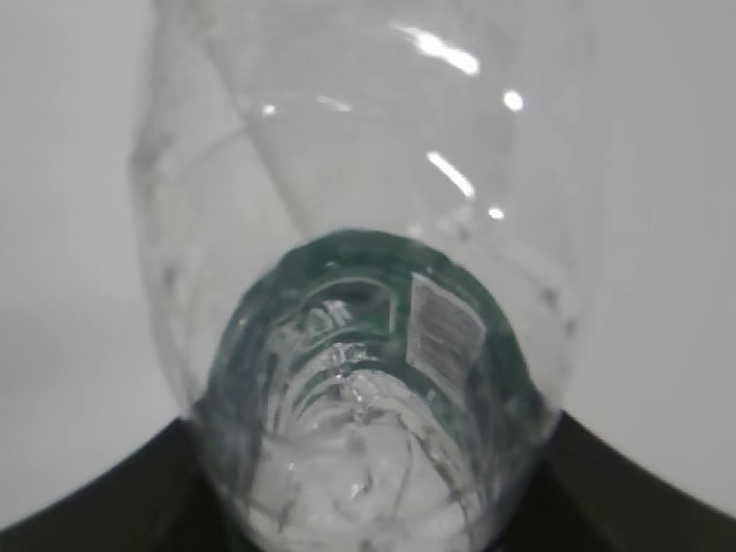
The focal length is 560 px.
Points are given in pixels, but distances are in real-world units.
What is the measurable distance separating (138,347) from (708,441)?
381 millimetres

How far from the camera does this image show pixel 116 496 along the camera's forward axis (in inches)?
2.76

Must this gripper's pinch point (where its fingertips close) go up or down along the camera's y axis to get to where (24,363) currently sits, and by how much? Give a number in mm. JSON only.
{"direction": "down", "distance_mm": 39}

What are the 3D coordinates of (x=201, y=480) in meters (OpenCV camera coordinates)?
(-0.023, 0.030, 0.077)

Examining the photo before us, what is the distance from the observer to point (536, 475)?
84 millimetres

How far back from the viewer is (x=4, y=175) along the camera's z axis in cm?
39.7

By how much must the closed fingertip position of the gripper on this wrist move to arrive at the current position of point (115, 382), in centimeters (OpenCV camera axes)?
(-16.6, 5.8, 25.1)

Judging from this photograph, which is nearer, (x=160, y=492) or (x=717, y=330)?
(x=160, y=492)

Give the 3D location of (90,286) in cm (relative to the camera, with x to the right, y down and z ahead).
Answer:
(-19.6, 2.2, 39.7)

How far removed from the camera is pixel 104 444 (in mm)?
346

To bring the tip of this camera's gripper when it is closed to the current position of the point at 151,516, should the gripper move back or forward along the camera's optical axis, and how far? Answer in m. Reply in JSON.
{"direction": "back", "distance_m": 0.056}

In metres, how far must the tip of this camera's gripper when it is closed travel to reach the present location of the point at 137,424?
0.300

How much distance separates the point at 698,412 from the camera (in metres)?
0.358

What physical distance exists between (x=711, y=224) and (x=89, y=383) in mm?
397

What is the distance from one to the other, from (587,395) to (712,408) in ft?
0.241

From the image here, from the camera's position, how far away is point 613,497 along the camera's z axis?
69 millimetres

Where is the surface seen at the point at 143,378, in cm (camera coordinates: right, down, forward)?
(-15.5, 8.4, 38.7)

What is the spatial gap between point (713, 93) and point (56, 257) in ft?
1.424

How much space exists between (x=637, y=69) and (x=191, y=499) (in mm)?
378

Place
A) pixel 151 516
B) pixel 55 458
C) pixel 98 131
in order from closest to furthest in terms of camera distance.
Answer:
pixel 151 516 < pixel 55 458 < pixel 98 131

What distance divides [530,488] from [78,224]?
0.408 metres

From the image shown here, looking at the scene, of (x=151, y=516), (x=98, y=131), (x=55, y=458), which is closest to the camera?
(x=151, y=516)

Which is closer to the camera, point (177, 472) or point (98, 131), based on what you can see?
point (177, 472)

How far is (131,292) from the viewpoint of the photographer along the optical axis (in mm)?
416

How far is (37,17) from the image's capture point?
0.453 metres

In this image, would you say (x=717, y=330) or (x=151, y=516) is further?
(x=717, y=330)

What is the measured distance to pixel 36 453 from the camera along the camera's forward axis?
1.039ft
